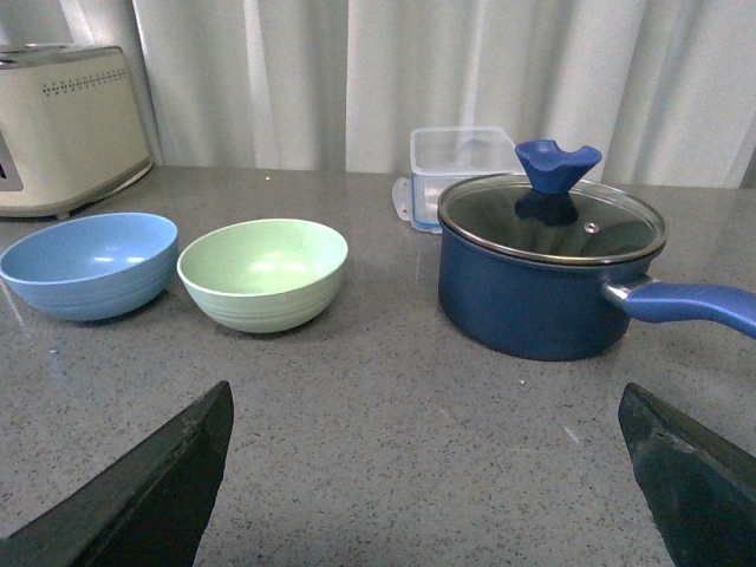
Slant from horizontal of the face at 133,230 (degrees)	68°
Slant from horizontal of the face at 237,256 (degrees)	68°
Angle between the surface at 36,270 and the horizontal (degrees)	63°
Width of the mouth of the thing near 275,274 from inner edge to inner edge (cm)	12.6 centimeters
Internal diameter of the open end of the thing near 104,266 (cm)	12.8 centimeters
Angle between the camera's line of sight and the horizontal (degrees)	30°
